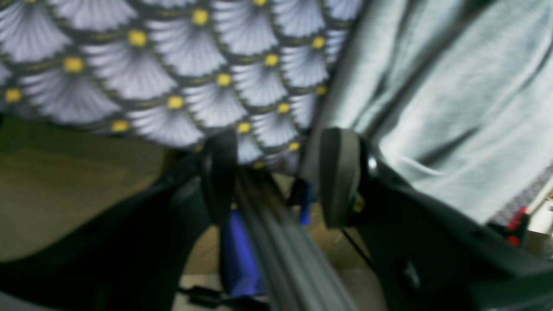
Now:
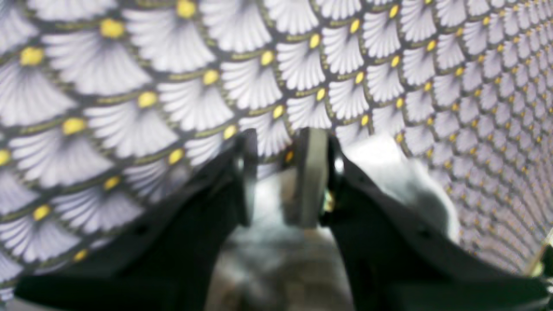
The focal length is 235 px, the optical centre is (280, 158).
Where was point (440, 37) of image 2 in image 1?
out of view
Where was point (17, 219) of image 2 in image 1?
out of view
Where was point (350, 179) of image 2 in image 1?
on the gripper
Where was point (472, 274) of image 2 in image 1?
on the gripper
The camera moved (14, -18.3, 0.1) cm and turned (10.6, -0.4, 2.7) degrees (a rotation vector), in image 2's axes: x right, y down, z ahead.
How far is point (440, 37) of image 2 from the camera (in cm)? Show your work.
In image 1: out of view, so can't triangulate
Depth ~ 15.6 cm
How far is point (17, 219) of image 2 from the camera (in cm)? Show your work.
In image 1: out of view, so can't triangulate
Depth ~ 9.4 cm
